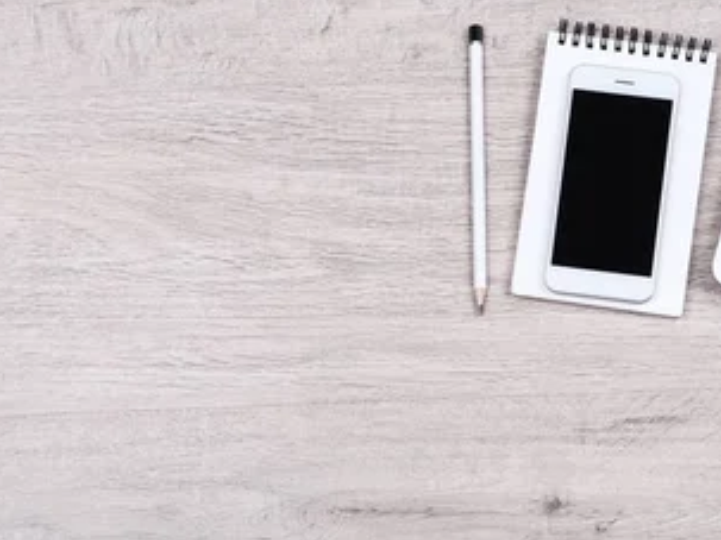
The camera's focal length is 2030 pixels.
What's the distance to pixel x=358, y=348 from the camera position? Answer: Somewhere near 116.5 centimetres.
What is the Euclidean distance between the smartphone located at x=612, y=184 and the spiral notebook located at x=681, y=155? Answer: About 4.4 centimetres, straight-line.
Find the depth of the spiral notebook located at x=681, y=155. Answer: Estimated at 116.7 centimetres.
